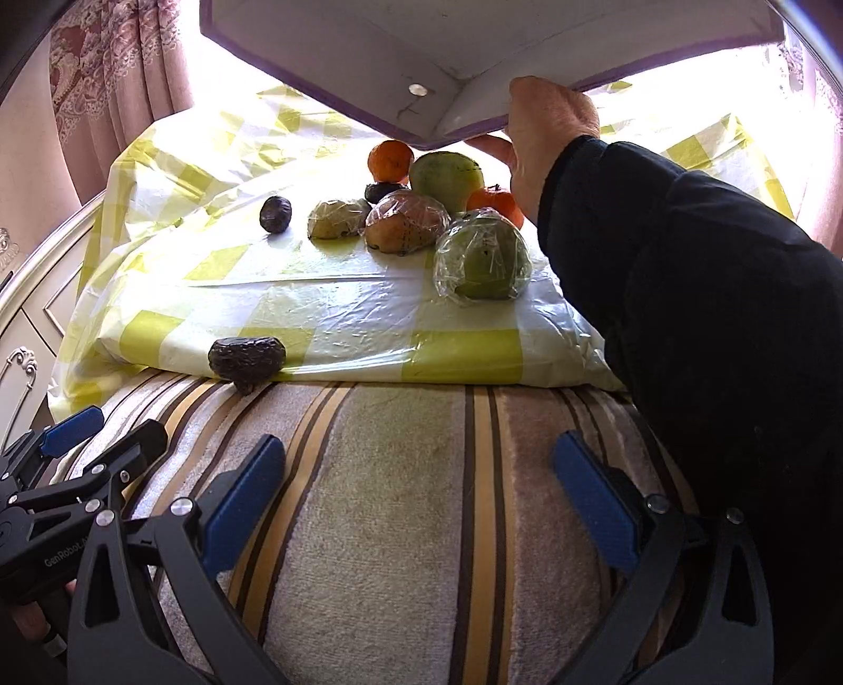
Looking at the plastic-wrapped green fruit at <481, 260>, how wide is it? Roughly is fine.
~6 cm
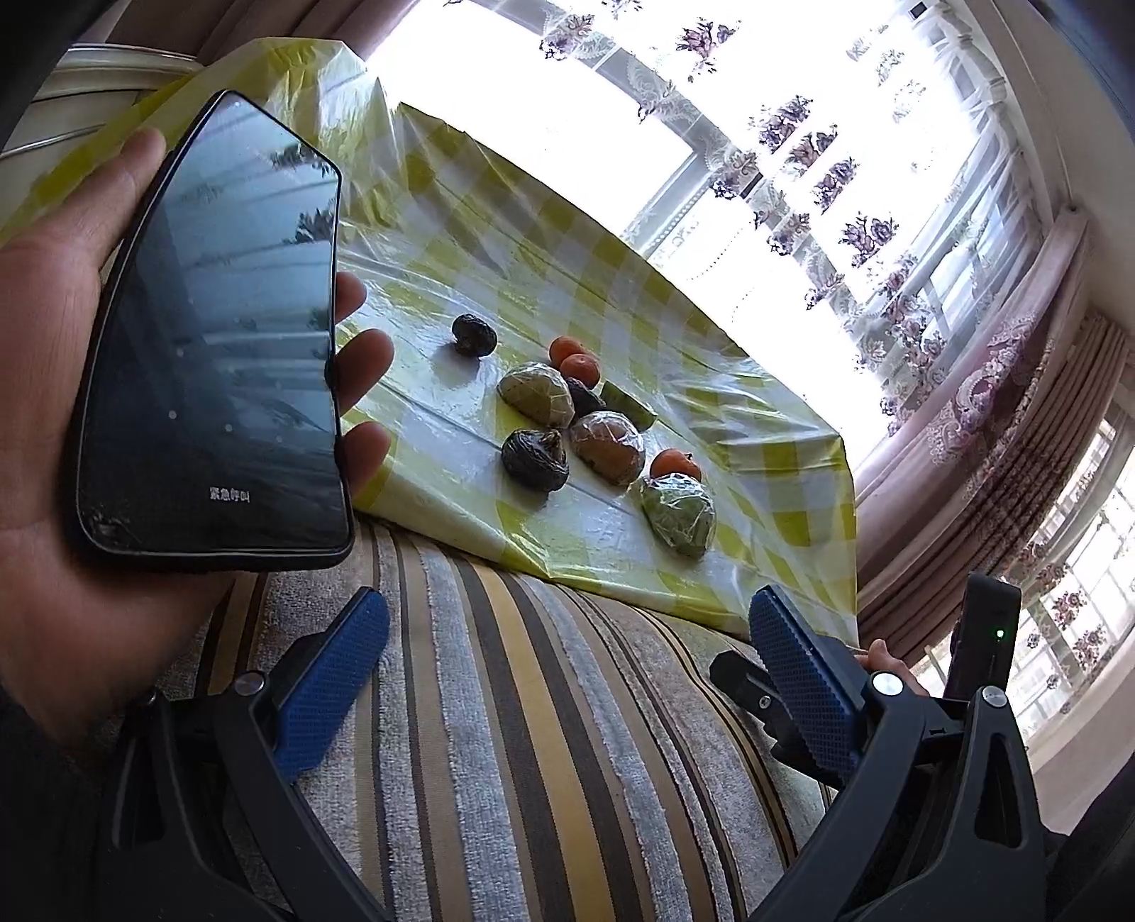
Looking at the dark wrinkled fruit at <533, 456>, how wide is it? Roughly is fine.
~4 cm
